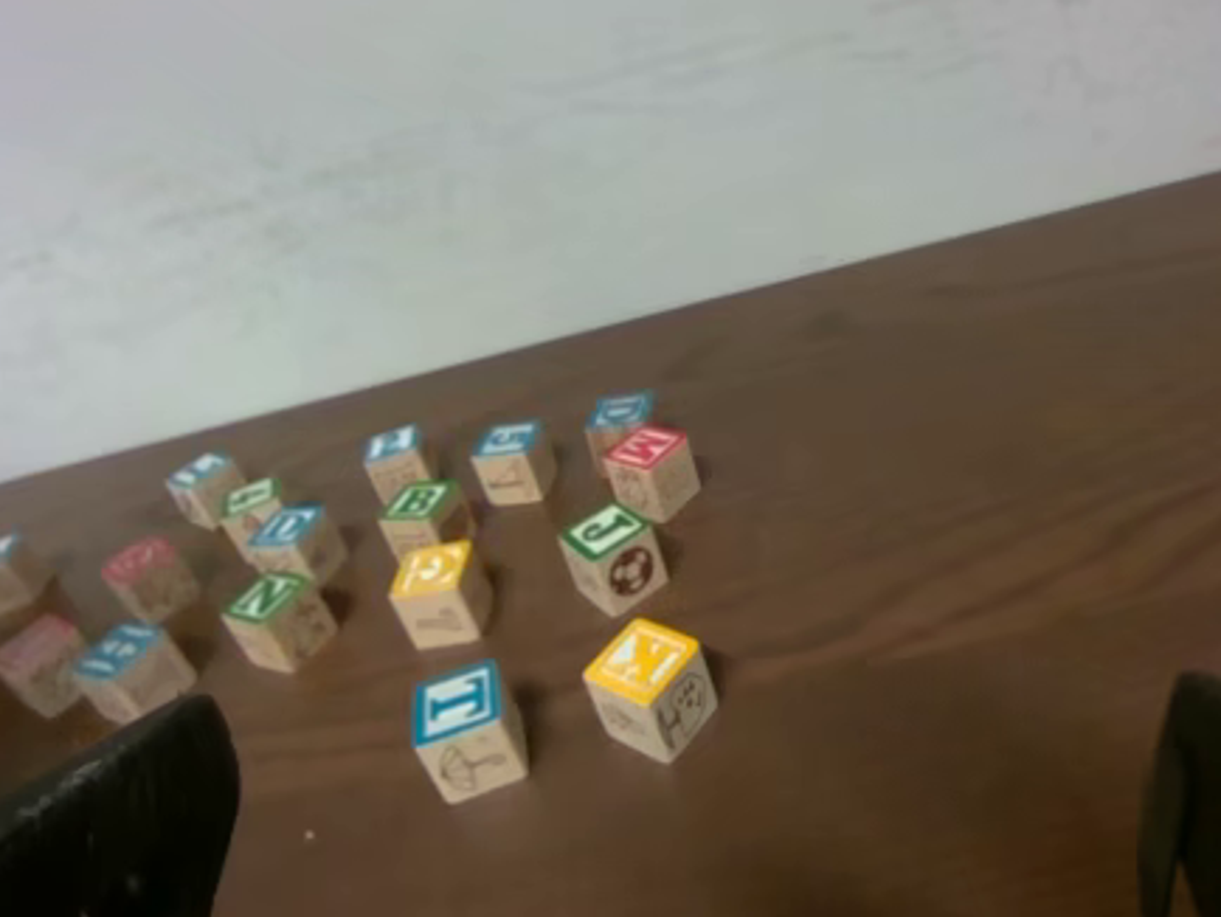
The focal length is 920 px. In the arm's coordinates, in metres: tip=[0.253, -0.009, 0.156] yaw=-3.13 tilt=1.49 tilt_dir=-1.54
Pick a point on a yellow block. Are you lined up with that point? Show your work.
Yellow block: pixel (645, 656)
Spot straight below the gripper: below the image
Error right in the image ≈ -0.044 m
Error up in the image ≈ 0.163 m
Image right, in the arm's axes = (cos(yaw), sin(yaw)) = (cos(-3.13), sin(-3.13)) = (-1.000, -0.012)
Image up, in the arm's axes = (-sin(yaw), cos(yaw)) = (0.012, -1.000)
Move = error right × image right + error up × image up = -0.044 × (-1.000, -0.012) + 0.163 × (0.012, -1.000) = (0.046, -0.162) m
Target = tip + move = (0.253, -0.009) + (0.046, -0.162) = (0.299, -0.171) m
Length of the move = √(0.046² + (-0.162)²) = 0.168 m
Lined up (within 0.02 m)? 0.168 ≥ 0.02, so no
